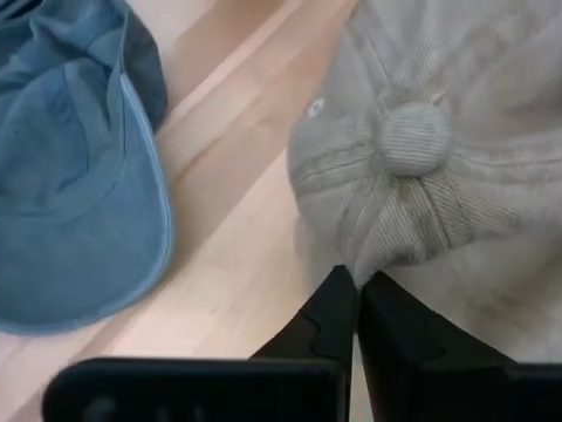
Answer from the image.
the depth at the surface at <480, 59>? I need it in inches. Return JSON. Answer: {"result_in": 4.4}
the depth at the surface at <144, 212>? I need it in inches. Return JSON. Answer: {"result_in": 10.4}
the depth at the surface at <406, 135>? I need it in inches. Return JSON. Answer: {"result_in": 3.9}
the depth at the surface at <502, 84>? I need it in inches. Return JSON. Answer: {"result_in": 4.4}
the depth at the surface at <364, 199>? I need it in inches. Return JSON. Answer: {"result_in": 4.2}
the depth at the surface at <391, 293>? I need it in inches. Return JSON. Answer: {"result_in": 3.2}
